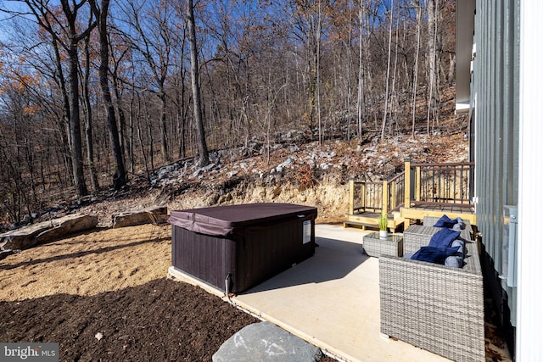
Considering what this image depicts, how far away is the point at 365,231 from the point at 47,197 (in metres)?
13.9

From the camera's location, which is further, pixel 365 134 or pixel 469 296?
pixel 365 134

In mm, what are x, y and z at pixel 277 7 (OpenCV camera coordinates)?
(265, -8344, 12516)

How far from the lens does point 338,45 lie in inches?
466

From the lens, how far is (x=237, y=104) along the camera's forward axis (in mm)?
12945

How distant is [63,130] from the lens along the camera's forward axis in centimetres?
1385

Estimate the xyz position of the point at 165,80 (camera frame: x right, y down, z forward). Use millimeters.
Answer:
(-6475, -6189, 15992)

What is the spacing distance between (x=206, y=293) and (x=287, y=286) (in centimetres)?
96

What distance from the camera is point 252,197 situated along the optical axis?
30.0 ft

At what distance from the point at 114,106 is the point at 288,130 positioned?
7.74 metres

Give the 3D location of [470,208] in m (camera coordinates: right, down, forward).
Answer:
(3.76, 0.53, 4.93)

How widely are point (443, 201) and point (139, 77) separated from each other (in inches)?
603

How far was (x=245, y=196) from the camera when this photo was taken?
9242 millimetres

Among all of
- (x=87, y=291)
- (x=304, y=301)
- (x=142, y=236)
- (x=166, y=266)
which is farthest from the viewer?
(x=142, y=236)

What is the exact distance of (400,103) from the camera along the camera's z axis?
12.4 m

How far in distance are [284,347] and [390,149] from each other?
8290mm

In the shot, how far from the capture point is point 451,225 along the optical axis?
3.62 meters

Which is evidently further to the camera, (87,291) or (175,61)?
(175,61)

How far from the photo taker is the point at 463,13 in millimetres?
4930

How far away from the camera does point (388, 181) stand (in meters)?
5.62

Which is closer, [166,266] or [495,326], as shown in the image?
[495,326]

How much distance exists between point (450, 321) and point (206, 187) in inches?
347

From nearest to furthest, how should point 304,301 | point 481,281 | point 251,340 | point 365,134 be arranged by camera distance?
point 481,281, point 251,340, point 304,301, point 365,134
